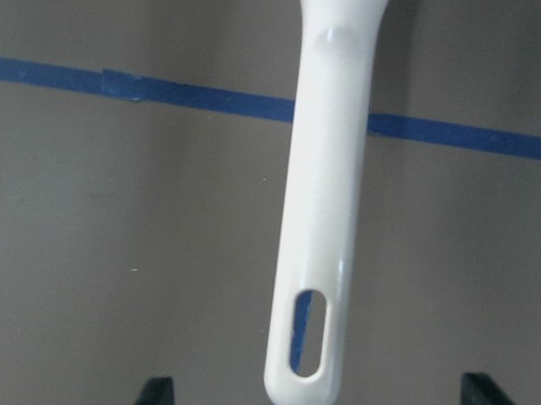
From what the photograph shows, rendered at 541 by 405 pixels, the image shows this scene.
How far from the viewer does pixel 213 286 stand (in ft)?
0.80

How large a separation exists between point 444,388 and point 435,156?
0.13 meters

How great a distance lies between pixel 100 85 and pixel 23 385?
170 mm

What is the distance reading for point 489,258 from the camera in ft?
0.77

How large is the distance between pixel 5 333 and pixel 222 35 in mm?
190

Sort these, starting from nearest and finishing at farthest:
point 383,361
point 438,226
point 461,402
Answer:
point 461,402 < point 438,226 < point 383,361

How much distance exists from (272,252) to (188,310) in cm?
5.4

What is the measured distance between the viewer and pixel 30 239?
24.3 cm

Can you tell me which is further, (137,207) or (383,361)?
(383,361)

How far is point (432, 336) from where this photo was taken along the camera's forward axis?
249mm

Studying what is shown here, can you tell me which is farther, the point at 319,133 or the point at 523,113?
the point at 523,113

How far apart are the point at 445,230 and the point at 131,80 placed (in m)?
0.16

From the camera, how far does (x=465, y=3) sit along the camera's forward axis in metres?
0.20

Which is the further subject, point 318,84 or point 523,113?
point 523,113

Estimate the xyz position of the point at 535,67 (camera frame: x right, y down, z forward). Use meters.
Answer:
(0.112, -0.057, 0.205)

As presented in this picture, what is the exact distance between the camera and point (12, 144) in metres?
0.23

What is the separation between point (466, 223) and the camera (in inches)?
9.01

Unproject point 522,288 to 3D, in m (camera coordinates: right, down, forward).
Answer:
(0.124, 0.042, 0.238)

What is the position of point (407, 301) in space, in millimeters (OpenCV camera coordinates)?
(68, 49, 243)

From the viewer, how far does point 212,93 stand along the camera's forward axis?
8.50 inches

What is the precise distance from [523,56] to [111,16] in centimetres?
17.4

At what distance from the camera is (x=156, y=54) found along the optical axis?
0.696 ft

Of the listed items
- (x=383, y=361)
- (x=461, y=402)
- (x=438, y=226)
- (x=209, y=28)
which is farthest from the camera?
(x=383, y=361)
